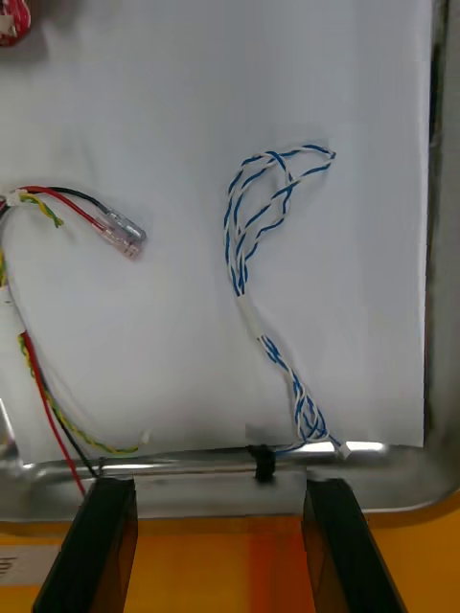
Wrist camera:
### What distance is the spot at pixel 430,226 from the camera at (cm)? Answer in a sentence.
The spot at pixel 430,226 appears at a camera distance of 14.8cm.

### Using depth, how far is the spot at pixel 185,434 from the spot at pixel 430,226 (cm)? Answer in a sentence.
A string stretched from the spot at pixel 185,434 to the spot at pixel 430,226 would measure 14.8cm.

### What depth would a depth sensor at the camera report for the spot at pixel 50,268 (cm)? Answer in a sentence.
Along the camera's viewing axis, the spot at pixel 50,268 is 16.9cm out.

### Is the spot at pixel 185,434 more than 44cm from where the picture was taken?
no

